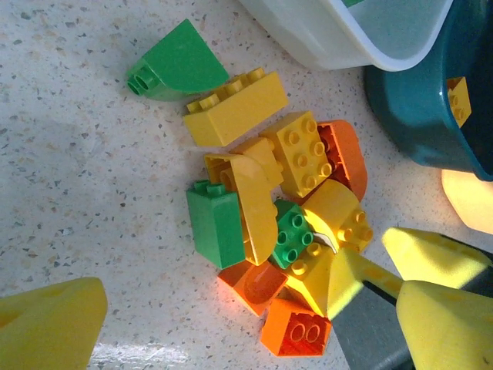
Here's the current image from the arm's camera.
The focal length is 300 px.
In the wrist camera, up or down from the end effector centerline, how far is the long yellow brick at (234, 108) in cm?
up 3.9 centimeters
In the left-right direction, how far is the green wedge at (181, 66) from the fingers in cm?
left 3.1 centimeters
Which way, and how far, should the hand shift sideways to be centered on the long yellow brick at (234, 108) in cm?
left 0.9 centimeters
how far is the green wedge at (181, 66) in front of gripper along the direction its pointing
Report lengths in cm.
approx. 7.1 centimeters
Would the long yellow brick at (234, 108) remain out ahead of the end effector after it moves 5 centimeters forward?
yep
